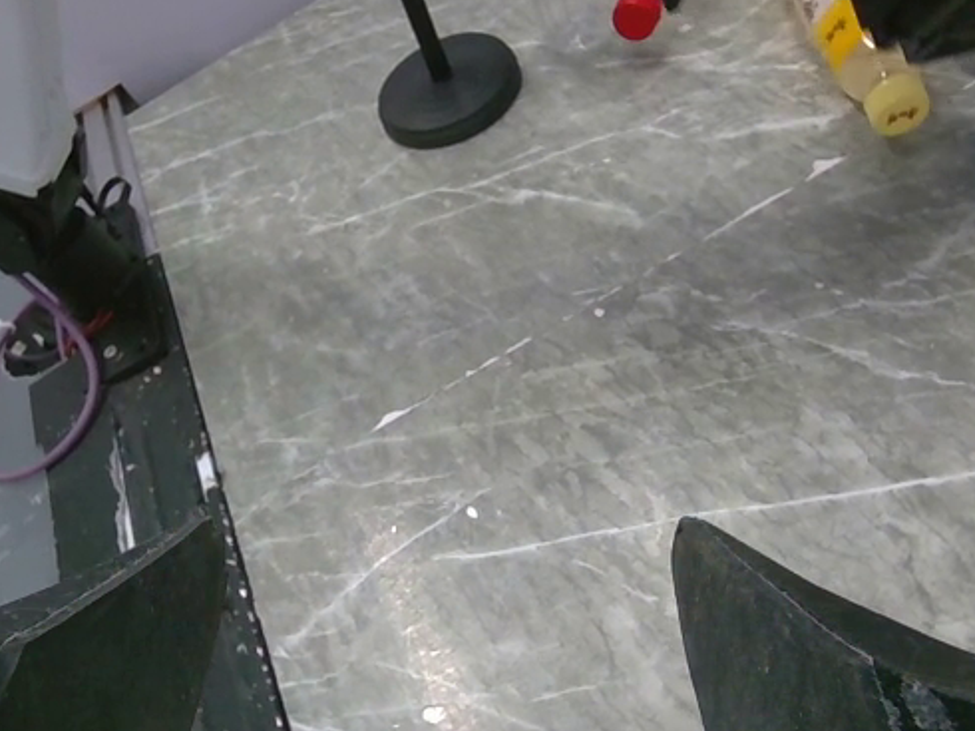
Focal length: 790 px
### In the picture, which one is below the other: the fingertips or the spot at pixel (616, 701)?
The spot at pixel (616, 701)

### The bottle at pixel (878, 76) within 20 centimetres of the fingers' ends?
No

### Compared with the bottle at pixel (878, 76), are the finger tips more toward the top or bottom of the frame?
Bottom

